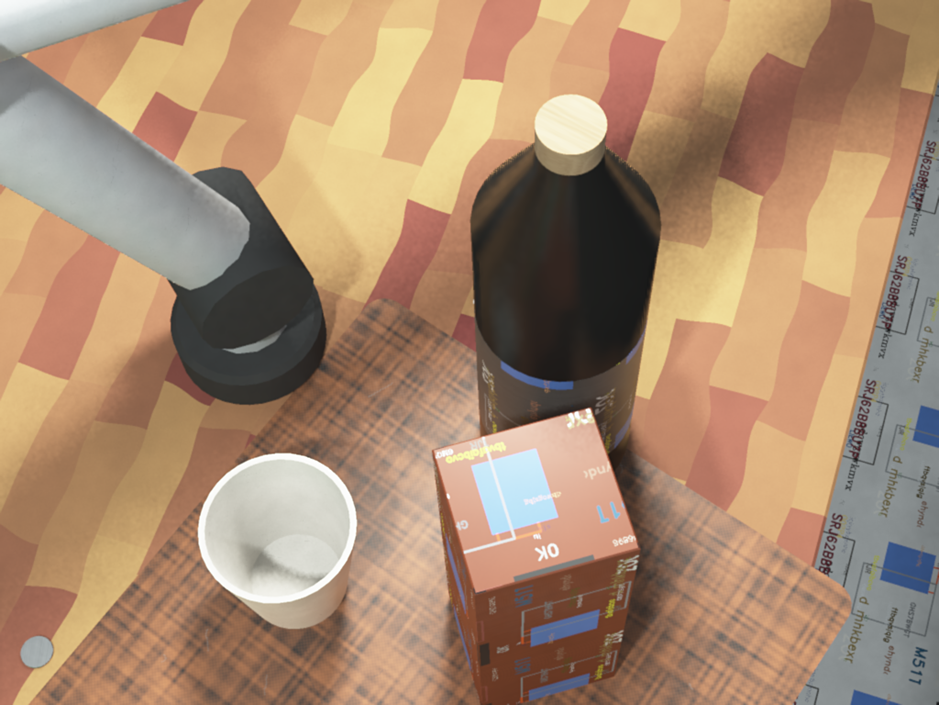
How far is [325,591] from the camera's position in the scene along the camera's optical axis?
2.718 feet

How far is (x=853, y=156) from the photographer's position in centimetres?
102.3

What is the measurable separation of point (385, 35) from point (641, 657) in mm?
455

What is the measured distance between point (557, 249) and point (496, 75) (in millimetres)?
387

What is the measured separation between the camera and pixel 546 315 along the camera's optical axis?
2.376ft

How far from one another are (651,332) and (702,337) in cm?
3.1

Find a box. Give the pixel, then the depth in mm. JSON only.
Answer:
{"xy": [535, 556], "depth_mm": 690}

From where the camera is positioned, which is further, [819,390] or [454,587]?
[819,390]

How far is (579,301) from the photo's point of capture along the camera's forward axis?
713mm

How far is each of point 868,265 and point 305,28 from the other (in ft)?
1.33

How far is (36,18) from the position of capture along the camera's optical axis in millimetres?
627

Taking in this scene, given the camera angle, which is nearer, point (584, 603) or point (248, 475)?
point (584, 603)

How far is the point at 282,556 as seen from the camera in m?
0.91

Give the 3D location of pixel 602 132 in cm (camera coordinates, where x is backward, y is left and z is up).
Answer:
(-66.2, -5.5, 9.1)

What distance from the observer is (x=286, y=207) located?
101.6 cm

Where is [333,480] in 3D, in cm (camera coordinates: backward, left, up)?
(-83.9, 7.2, -6.7)

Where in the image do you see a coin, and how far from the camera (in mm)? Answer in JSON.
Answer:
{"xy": [37, 652], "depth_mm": 887}

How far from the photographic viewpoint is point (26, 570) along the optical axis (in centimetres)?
91.1

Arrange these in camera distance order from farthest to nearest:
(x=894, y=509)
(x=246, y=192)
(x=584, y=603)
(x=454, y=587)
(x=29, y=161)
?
(x=894, y=509), (x=246, y=192), (x=454, y=587), (x=584, y=603), (x=29, y=161)
